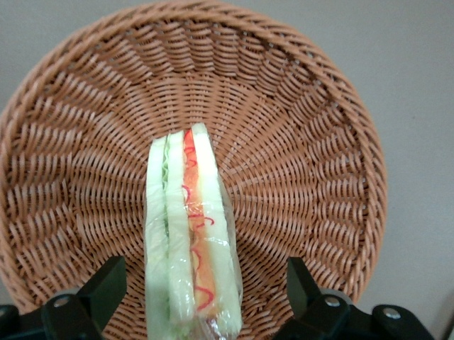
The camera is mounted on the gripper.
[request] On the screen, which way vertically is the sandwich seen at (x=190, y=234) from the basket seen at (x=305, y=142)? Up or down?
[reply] Down
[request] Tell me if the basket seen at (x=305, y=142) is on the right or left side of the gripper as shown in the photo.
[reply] Right
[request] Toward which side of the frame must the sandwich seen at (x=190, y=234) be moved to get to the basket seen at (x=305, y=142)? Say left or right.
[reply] Right
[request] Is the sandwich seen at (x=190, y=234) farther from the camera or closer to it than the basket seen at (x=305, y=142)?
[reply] Closer
